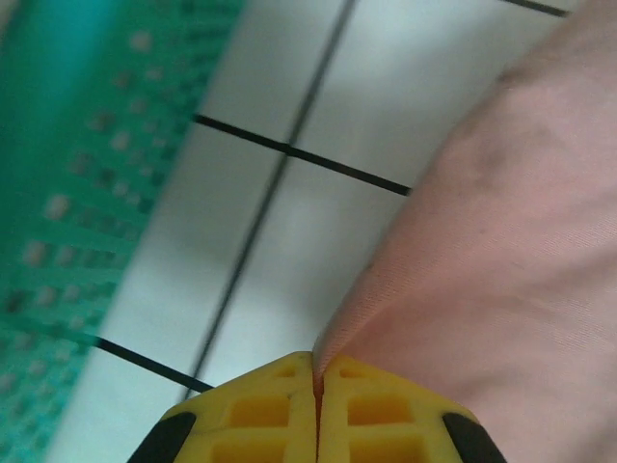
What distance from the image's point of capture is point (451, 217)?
142 millimetres

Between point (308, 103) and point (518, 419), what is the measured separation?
145mm

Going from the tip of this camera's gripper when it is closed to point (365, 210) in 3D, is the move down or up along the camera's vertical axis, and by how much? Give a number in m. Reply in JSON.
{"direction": "up", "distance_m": 0.043}

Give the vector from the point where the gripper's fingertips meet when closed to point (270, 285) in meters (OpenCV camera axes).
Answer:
(-0.016, -0.014, 0.057)

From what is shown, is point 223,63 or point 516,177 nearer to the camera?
point 516,177

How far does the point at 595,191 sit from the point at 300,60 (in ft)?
0.426

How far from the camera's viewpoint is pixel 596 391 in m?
0.134

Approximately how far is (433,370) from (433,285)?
30 mm

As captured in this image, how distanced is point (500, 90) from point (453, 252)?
0.070m

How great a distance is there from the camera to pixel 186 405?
0.067 meters

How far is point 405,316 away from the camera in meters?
0.140

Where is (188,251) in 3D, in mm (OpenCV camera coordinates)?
(-48, 7, 154)

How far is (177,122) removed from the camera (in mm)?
143

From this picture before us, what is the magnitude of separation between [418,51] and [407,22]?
0.015 meters

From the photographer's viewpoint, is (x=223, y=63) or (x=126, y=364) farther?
(x=223, y=63)

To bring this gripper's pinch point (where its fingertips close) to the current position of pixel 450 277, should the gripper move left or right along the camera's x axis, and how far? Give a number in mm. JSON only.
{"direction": "right", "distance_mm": 52}

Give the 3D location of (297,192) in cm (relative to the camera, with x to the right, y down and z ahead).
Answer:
(-0.4, -1.7, 15.7)

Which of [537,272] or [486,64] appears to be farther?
[486,64]

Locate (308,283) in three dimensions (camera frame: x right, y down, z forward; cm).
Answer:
(0.1, 1.9, 15.0)

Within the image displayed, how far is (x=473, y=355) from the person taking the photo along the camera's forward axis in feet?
0.451

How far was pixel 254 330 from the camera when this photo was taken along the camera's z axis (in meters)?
0.148

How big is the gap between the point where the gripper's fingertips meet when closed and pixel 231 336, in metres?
0.062

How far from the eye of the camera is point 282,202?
6.15 inches

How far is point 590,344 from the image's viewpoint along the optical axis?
13.6 cm
